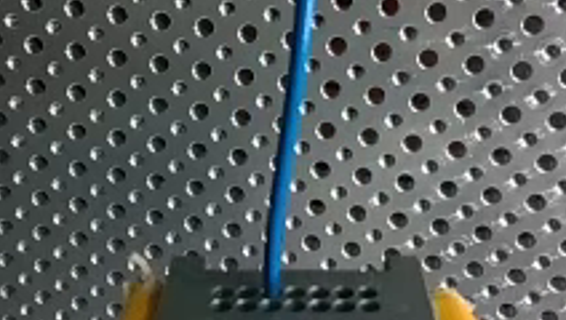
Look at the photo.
### Depth reading at the spot at (463, 78)?
(A) 75.2 cm
(B) 51.6 cm
(C) 35.4 cm
(C)

### Pick the nearer of the spot at (12, 268) and the spot at (46, 12).
(A) the spot at (12, 268)
(B) the spot at (46, 12)
(B)

### Please tell me the depth of the spot at (273, 108) as seen from the camera.
(A) 80.9 cm
(B) 382.2 cm
(C) 175.9 cm
(D) 37.3 cm
(D)

### Check: the spot at (140, 30) nearer than 17 cm to camera?
(A) Yes
(B) No
(B)

